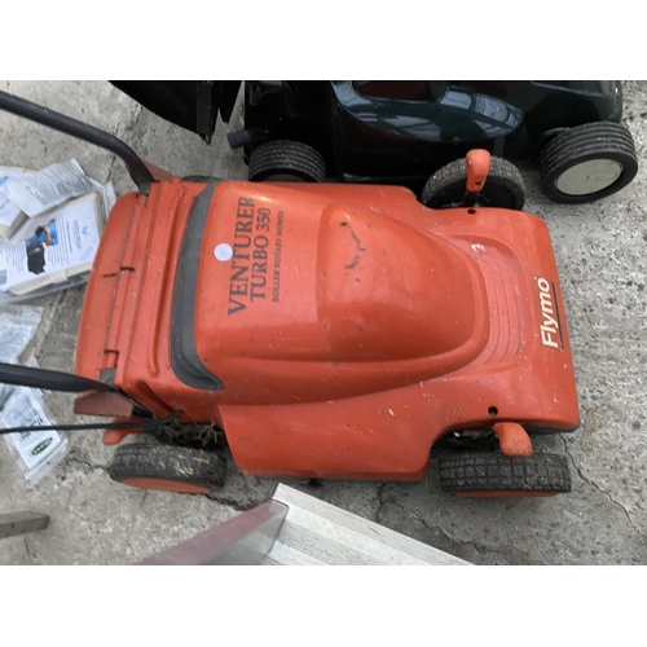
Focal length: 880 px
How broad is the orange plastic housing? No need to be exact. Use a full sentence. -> The span of the orange plastic housing from edge to edge is 37 centimetres.
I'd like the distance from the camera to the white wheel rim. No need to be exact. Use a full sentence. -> As far as I can tell, the white wheel rim is 134 centimetres from the camera.
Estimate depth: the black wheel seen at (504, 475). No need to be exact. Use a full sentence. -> The black wheel seen at (504, 475) has a depth from the camera of 113 centimetres.
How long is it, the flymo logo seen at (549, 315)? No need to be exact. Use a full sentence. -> A ruler laid along the flymo logo seen at (549, 315) would read about 9 centimetres.
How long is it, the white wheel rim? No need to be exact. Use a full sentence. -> Lengthwise, the white wheel rim comes in at around 10 centimetres.
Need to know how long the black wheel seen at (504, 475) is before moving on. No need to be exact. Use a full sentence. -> The true length of the black wheel seen at (504, 475), not its pixel size, is 17 centimetres.
